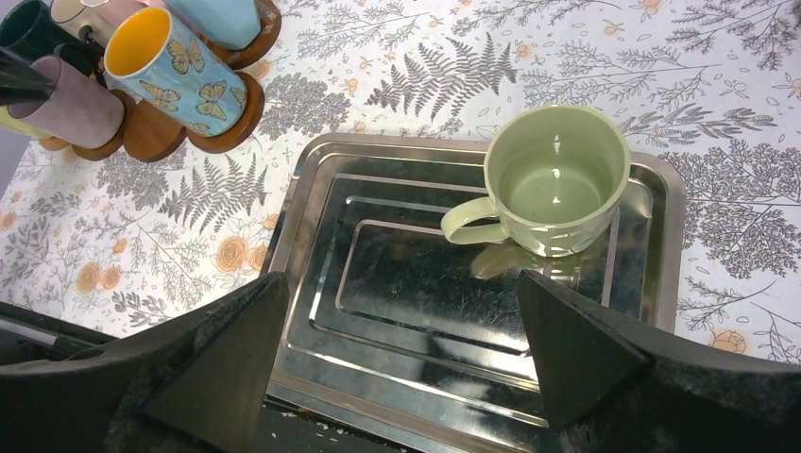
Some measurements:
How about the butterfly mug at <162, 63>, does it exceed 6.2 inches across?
nope
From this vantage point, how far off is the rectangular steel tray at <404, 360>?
about 13.3 inches
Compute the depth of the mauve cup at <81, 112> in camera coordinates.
about 20.2 inches
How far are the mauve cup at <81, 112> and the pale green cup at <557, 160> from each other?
about 22.5 inches
